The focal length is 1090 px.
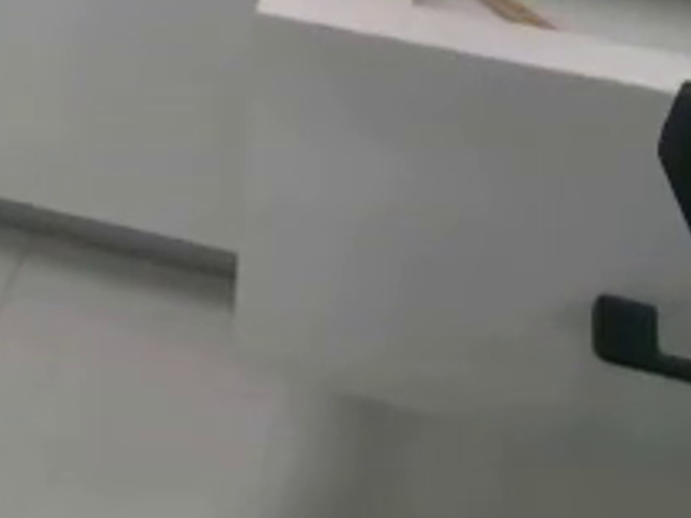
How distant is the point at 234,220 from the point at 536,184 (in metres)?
0.430

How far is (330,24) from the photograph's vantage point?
0.337m

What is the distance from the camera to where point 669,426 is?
1.564 feet

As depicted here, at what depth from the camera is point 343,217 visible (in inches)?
16.07

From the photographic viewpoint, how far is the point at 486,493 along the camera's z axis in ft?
2.742

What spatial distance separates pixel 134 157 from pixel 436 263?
15.08 inches

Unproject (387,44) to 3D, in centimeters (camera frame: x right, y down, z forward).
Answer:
(1.1, -6.7, 33.9)

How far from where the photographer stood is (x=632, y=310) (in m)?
0.417

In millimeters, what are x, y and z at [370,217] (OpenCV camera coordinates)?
(7, -17, 406)

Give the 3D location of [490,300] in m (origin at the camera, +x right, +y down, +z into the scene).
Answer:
(0.052, 0.014, 0.433)

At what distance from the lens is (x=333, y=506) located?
0.819m

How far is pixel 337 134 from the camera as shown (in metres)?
0.373

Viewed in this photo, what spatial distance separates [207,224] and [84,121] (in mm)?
121

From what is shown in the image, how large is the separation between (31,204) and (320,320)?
0.423 m

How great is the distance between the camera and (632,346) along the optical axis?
1.356 feet

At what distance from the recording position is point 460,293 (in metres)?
0.434
